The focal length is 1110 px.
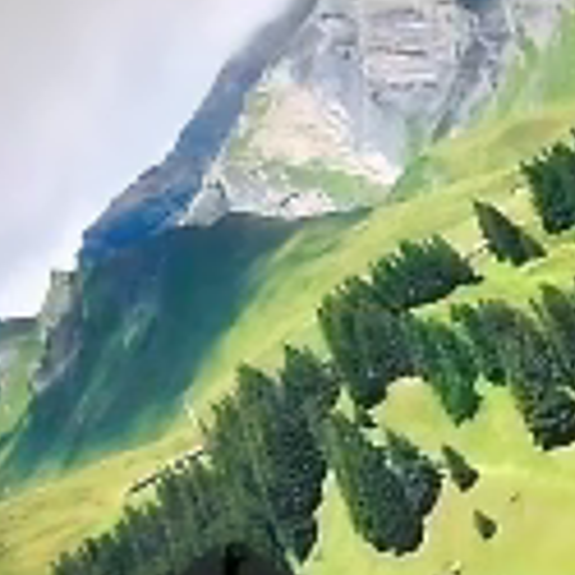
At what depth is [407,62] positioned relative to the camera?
21.89 inches

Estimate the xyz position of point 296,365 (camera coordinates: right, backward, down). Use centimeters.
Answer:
(0.4, -53.3, 3.8)

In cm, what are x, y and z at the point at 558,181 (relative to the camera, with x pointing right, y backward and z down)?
(12.1, -51.3, -4.7)

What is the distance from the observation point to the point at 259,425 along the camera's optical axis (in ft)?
1.741

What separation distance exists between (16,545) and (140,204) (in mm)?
190

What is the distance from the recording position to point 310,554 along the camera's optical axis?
504 millimetres

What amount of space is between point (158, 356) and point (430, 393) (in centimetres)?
14.0

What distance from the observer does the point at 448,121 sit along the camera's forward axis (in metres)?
0.540

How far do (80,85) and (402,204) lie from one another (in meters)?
0.199

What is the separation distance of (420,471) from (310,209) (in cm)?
14.2

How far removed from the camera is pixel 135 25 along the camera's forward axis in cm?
61.3

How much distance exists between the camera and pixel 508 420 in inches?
19.35

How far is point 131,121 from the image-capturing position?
600 millimetres

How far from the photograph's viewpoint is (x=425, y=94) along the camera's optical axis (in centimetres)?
54.8

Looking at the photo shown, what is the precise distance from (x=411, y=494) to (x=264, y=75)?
9.01 inches

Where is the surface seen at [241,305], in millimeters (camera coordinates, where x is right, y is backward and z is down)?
(-23, -551, 9)

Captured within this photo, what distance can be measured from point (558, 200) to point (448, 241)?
0.051 meters

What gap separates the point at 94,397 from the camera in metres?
0.564
